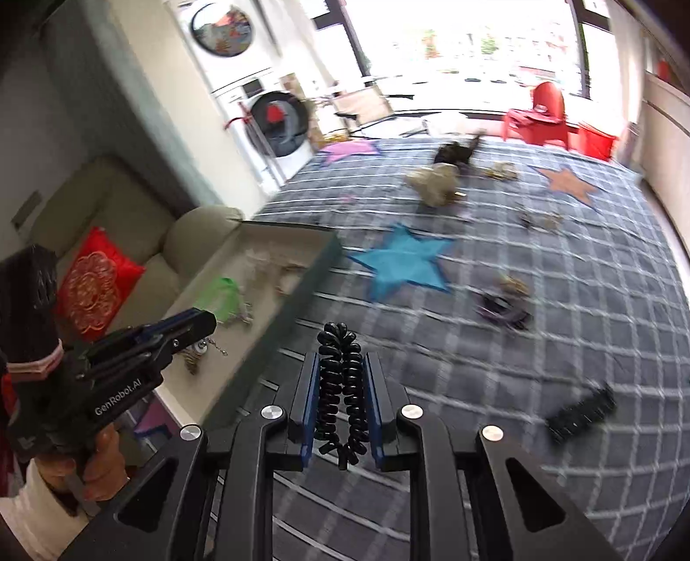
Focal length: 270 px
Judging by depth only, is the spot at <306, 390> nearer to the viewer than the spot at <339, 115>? Yes.
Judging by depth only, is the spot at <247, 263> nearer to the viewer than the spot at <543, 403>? No.
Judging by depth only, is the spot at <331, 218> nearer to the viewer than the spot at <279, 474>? No.
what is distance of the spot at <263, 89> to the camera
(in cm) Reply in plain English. Depth: 144.9 centimeters.
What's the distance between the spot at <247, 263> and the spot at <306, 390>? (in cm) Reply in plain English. That's roughly 34.1 centimeters.
